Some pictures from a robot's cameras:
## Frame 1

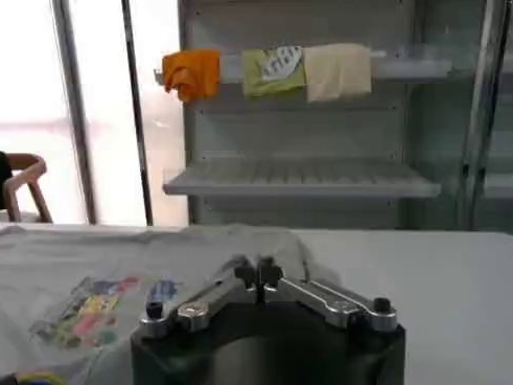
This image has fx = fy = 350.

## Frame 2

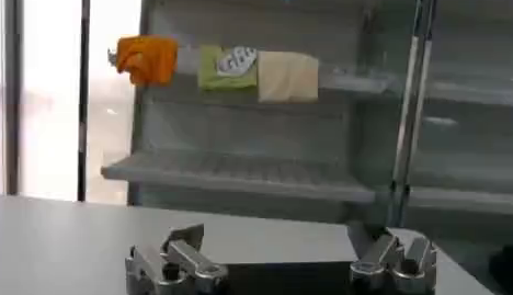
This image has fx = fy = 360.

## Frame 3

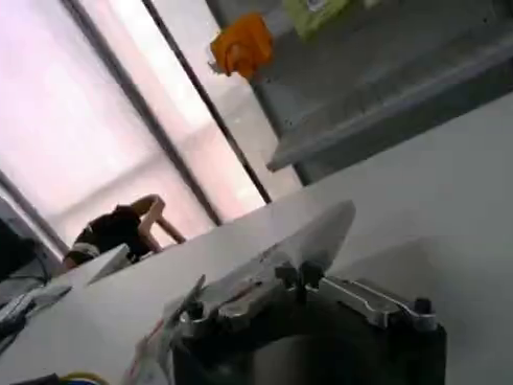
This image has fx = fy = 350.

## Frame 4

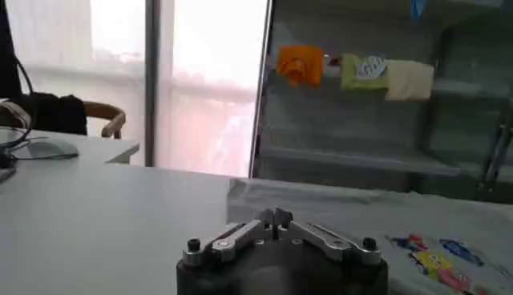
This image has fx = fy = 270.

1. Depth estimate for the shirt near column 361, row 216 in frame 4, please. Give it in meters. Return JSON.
{"result_m": 0.49}
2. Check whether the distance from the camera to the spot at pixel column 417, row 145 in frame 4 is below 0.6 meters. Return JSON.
{"result": false}
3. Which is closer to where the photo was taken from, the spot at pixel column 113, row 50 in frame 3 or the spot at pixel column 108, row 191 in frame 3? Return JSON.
{"result": "spot at pixel column 113, row 50 in frame 3"}
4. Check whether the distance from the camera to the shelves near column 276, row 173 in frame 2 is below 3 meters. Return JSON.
{"result": true}
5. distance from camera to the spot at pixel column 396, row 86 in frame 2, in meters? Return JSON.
{"result_m": 1.11}
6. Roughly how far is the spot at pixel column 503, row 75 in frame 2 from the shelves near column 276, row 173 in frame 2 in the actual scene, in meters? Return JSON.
{"result_m": 0.92}
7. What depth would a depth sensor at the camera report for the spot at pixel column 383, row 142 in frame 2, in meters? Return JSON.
{"result_m": 1.20}
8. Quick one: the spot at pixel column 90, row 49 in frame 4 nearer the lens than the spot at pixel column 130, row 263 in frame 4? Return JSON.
{"result": false}
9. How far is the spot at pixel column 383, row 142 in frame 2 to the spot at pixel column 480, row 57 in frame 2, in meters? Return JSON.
{"result_m": 0.53}
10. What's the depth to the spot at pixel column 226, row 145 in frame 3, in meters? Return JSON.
{"result_m": 1.87}
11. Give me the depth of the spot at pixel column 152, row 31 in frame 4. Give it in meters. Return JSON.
{"result_m": 1.58}
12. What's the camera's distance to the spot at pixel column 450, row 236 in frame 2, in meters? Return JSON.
{"result_m": 1.48}
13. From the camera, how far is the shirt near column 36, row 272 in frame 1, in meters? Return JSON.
{"result_m": 0.48}
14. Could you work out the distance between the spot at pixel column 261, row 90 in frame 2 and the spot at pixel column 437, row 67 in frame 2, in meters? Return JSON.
{"result_m": 0.67}
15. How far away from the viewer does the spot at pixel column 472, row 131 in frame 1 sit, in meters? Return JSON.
{"result_m": 0.93}
